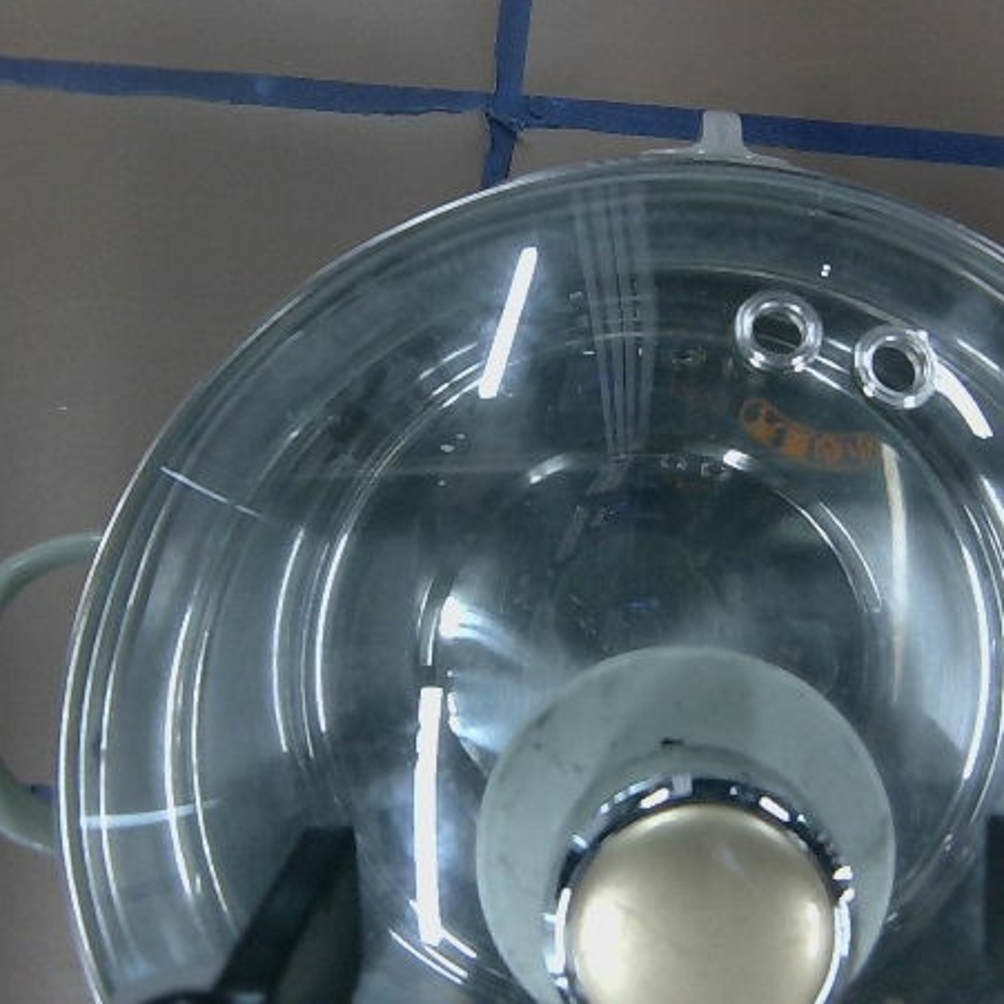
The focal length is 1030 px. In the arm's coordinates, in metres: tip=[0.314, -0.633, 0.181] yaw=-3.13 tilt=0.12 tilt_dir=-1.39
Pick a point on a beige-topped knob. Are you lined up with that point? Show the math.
Beige-topped knob: at (706, 916)
Where the gripper would land: (666, 849)
Offset right in the image: about 0.004 m
Offset up in the image: about -0.003 m
Image right, in the arm's axes = (cos(yaw), sin(yaw)) = (cos(-3.13), sin(-3.13)) = (-1.000, -0.012)
Image up, in the arm's axes = (-sin(yaw), cos(yaw)) = (0.012, -1.000)
Move = offset right * image right + offset up * image up = 0.004 * (-1.000, -0.012) + (-0.003) * (0.012, -1.000) = (-0.004, 0.003) m
Target = tip + move = (0.314, -0.633) + (-0.004, 0.003) = (0.310, -0.630) m
Length of the move = sqrt((-0.004)^2 + 0.003^2) = 0.005 m
Lined up (within 0.02 m)? 0.005 < 0.02, so yes
